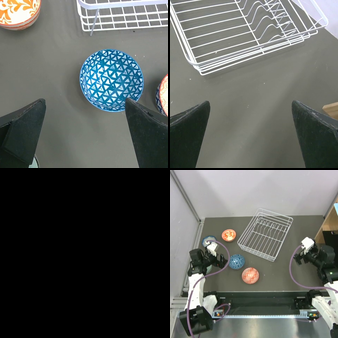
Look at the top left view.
How far should the end effector advance along its axis to be level with the orange flower-patterned bowl @ <11, 13>, in cm?
24.1 centimetres.

how far r the fingers from the blue triangle-patterned bowl @ <111, 79>
I need it in cm.
16.0 centimetres.

Check whether the orange flower-patterned bowl @ <11, 13> lies right of the TCP.
No.

